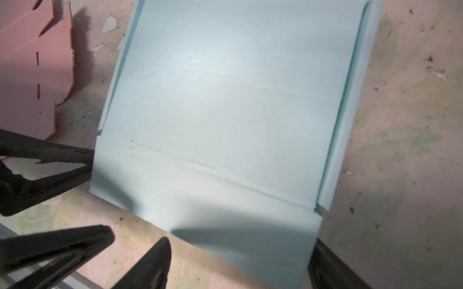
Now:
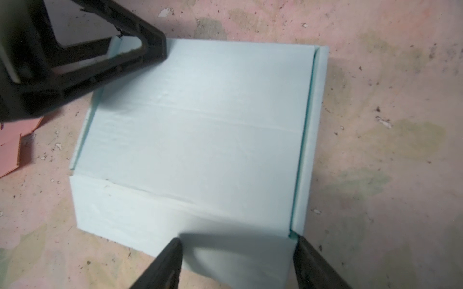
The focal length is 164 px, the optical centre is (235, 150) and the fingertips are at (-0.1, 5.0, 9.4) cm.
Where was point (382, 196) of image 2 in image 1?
[428, 156]
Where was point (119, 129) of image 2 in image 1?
[143, 91]
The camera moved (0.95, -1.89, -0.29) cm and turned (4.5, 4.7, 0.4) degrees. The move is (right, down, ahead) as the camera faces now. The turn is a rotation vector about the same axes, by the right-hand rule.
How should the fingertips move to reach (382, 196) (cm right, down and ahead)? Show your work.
Same point in image 1: (428, 156)
Lens distortion: small
Without the rotation = (428, 156) rotated by (-4.5, -4.7, -0.4) degrees = (400, 167)
Parallax in y = 167 - 196 = -29 px
Pixels from centre = 167 - 150 = 17 px
Depth = (focal length * move down - pixels from centre * move ahead) / parallax = (164 * (-1.89) - 17 * (-0.29)) / (-29) = (-309.96 - (-4.93)) / (-29) = -305.03 / (-29) = 10.5 cm
Right of the camera: about 9.4 cm
Down from the camera: about 2.7 cm
Offset = (right, down, depth) - fingertips = (9.4, 2.7, 10.5) - (-0.1, 5.0, 9.4) = (9.5, -2.3, 1.1) cm
Would the fingertips close on that exact spot? no
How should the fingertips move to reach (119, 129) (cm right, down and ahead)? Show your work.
Same point in image 1: (143, 91)
Lens distortion: small, but non-square pixels can throw off triangulation
Depth: about 10.9 cm
Right of the camera = (x - centre x) * depth / focal length = (119 - 235) * 10.9 / 164 = -7.7 cm
Down from the camera = (y - centre y) * depth / focal length = (129 - 150) * 10.9 / 164 = -1.4 cm
Offset = (right, down, depth) - fingertips = (-7.7, -1.4, 10.9) - (-0.1, 5.0, 9.4) = (-7.6, -6.4, 1.5) cm
Would the fingertips close on that exact spot? no
